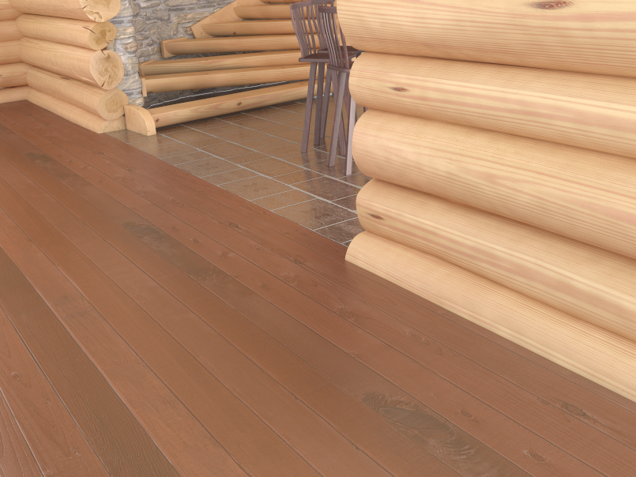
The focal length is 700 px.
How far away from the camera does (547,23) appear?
8.94 ft

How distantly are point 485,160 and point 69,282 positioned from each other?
2.40 metres

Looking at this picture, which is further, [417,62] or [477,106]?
[417,62]

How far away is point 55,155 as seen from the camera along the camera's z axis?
6.75 metres

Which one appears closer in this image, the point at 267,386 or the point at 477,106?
the point at 267,386

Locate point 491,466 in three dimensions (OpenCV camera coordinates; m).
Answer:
(0.60, 0.78, 2.45)

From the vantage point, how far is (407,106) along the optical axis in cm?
355

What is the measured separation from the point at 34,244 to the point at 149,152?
2.37 m

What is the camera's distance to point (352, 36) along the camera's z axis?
12.3 ft

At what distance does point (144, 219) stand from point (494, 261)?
2.62 meters

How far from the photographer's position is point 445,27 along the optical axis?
315 cm

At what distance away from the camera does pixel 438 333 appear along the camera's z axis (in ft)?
10.8

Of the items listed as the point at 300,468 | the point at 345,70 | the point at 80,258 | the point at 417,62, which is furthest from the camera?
the point at 345,70

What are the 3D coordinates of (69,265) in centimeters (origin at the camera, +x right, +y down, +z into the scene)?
(-152, 17, 420)

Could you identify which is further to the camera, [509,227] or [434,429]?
[509,227]

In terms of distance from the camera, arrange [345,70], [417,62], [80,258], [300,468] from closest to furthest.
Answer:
[300,468], [417,62], [80,258], [345,70]

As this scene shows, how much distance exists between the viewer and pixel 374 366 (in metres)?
3.06

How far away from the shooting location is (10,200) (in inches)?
215

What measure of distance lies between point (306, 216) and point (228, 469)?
2589 millimetres

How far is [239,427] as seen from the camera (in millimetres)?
2684

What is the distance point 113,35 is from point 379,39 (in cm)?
466

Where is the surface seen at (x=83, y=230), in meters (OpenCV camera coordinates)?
(-1.62, -0.05, 4.76)

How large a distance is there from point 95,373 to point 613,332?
2.20 metres
